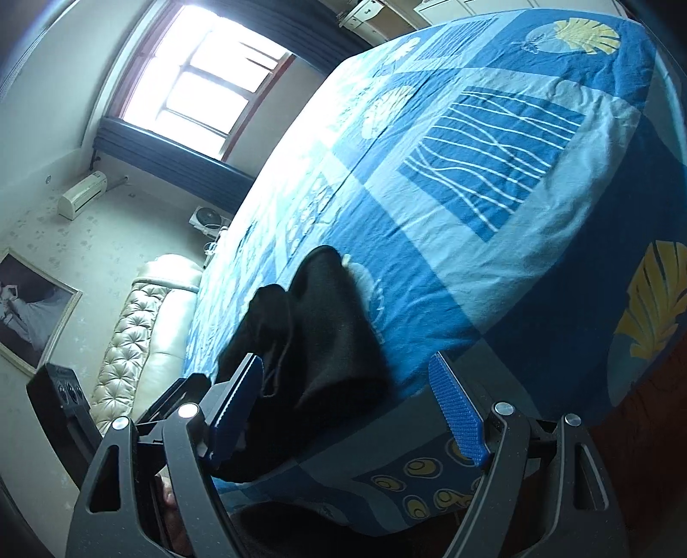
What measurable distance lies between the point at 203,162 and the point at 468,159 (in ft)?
9.659

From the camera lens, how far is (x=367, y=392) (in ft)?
0.564

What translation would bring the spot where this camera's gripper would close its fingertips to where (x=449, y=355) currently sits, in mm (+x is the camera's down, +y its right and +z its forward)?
(5, 62, 20)

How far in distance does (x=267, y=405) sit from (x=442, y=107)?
0.356m

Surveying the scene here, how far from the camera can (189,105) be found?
6.711ft

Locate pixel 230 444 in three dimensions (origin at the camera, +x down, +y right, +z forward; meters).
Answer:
(0.055, -0.040, 0.073)

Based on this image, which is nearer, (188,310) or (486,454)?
(486,454)

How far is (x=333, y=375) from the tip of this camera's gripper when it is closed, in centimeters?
5.0

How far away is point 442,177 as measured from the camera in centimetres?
20.2

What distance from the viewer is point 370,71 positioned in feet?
1.712

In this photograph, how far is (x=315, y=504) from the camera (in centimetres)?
25.6

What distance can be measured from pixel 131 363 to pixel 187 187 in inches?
84.30

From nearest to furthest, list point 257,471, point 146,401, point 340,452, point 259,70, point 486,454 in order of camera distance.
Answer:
point 486,454 < point 340,452 < point 257,471 < point 146,401 < point 259,70

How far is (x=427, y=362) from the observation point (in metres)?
0.158

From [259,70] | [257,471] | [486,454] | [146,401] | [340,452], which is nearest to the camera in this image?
[486,454]

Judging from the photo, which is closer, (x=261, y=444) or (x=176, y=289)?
(x=261, y=444)

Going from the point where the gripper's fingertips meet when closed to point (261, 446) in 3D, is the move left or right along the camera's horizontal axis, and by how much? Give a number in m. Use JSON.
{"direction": "left", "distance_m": 0.089}

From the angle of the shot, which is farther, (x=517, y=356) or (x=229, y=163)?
(x=229, y=163)

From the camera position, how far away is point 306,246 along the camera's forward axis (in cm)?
37.6

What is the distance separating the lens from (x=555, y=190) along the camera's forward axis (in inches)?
4.54

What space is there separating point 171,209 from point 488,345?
3.192 meters

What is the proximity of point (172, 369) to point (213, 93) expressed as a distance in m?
2.825

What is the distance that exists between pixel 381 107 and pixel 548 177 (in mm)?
345

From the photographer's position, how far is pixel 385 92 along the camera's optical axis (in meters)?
0.377

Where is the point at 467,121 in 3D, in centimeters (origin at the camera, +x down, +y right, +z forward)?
(-16.0, 11.6, 19.6)

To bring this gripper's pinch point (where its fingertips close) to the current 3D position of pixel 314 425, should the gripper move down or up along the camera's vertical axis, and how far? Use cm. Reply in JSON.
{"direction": "down", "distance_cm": 7.6}

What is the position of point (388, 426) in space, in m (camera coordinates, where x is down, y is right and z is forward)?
(0.102, 0.030, 0.172)
